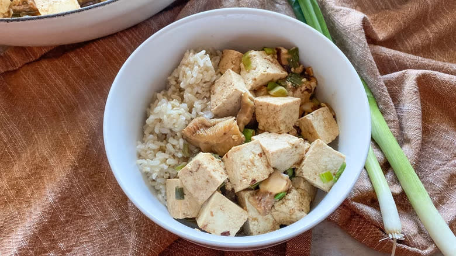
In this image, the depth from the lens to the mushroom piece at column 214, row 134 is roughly 397 mm.
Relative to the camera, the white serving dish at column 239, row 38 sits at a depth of 434 mm.
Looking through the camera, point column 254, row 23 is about 421 mm away.
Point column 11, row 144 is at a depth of 438 mm.
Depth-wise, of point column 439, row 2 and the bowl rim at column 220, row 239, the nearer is the bowl rim at column 220, row 239.
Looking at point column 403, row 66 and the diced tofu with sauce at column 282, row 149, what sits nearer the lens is the diced tofu with sauce at column 282, row 149.
